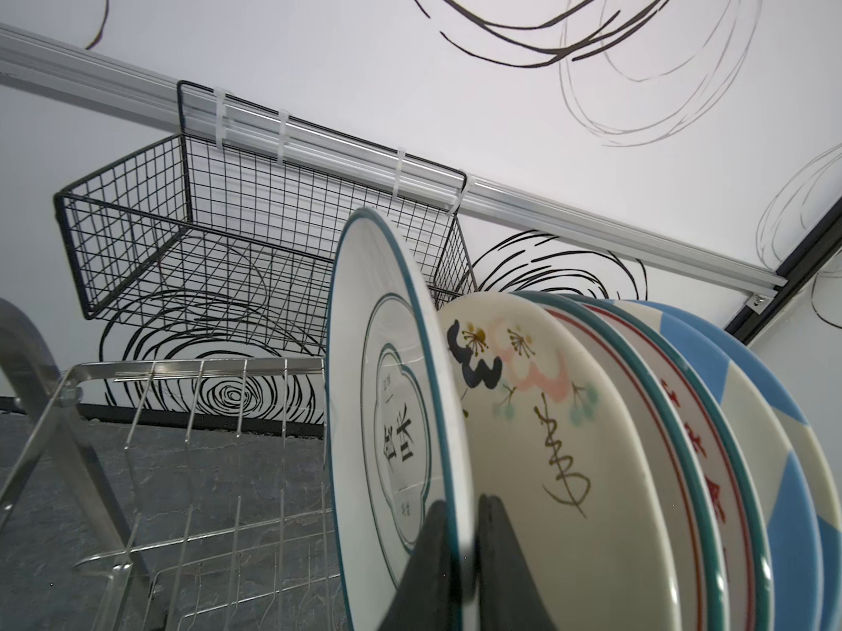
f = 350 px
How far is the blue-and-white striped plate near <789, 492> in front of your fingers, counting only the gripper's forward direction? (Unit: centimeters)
2.8 cm
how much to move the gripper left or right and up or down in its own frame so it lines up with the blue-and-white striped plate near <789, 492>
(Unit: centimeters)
12.6 cm to the right; 3.0 cm down
